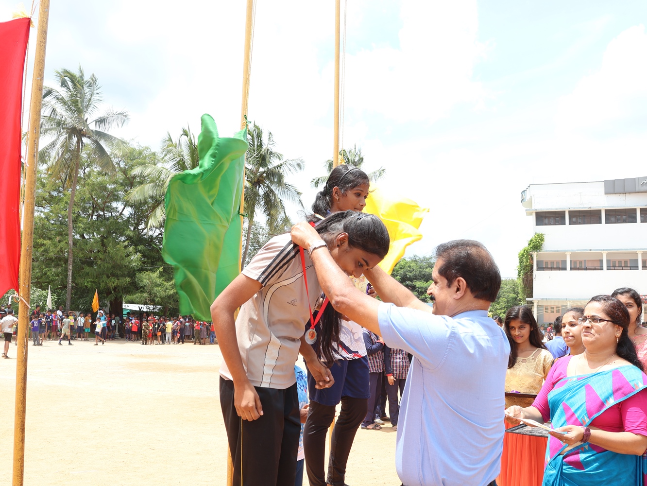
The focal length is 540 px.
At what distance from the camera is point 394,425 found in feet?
28.1

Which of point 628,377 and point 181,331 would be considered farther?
point 181,331

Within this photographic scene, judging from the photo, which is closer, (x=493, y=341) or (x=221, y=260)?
(x=493, y=341)

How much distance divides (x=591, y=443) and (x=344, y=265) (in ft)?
5.75

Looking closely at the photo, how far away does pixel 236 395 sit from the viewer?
90.3 inches

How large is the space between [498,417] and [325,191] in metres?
2.03

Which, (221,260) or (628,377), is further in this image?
(221,260)

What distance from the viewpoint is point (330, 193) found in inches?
142

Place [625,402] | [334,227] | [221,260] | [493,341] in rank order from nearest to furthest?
[493,341] < [334,227] < [625,402] < [221,260]

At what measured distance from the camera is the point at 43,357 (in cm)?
1872

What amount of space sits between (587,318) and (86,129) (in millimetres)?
32507

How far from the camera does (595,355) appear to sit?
10.2ft

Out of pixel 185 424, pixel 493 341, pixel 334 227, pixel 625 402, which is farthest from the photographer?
pixel 185 424

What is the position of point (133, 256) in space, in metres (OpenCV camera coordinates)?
(-11.69, 0.82, 33.25)

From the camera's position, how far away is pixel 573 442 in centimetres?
270

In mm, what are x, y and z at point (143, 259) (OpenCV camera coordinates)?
(-11693, 1054, 35062)

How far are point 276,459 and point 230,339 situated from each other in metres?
0.59

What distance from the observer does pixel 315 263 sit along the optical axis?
79.0 inches

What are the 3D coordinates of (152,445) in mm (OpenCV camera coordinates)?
(-2117, 2502, 6691)

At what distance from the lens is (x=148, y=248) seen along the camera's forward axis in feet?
117

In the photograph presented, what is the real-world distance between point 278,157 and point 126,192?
1086 cm

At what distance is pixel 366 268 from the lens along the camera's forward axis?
231 centimetres

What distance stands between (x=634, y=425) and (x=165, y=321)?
109 feet
